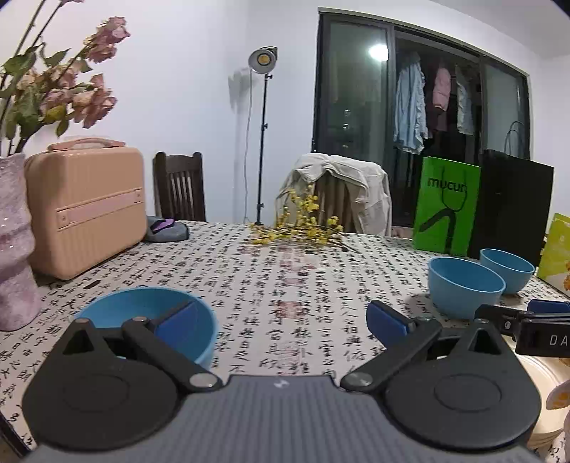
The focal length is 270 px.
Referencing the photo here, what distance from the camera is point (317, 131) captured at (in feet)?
6.75

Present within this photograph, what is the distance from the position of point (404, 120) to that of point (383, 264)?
2543 mm

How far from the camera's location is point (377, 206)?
4.497 feet

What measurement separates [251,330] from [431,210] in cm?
62.0

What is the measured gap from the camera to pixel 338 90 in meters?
1.99

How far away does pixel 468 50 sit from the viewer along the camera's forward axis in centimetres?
165.3

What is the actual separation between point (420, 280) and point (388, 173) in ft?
6.03

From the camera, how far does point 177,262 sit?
530 mm

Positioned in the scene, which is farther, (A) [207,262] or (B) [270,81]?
(B) [270,81]

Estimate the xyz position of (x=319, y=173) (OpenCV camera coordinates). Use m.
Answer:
(0.191, -0.334, 1.377)

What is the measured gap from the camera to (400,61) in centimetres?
230.8

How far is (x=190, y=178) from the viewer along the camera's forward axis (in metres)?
1.22

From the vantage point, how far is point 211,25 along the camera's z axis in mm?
1127

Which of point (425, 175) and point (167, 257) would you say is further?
point (425, 175)

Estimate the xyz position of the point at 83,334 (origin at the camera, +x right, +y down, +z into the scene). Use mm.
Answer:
(-74, 37, 74)

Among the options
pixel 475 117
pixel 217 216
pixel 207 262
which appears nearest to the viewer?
pixel 207 262

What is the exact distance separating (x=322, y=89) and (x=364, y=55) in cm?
54.2

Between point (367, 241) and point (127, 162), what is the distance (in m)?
0.68

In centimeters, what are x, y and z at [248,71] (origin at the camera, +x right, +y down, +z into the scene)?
(-26.1, -124.3, 171.7)

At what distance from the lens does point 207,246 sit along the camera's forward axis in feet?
2.08

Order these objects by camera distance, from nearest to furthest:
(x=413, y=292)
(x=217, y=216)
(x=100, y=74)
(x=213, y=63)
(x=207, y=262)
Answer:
(x=100, y=74), (x=413, y=292), (x=207, y=262), (x=213, y=63), (x=217, y=216)

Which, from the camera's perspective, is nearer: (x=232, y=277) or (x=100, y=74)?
(x=100, y=74)

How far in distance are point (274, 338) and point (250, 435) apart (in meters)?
0.30
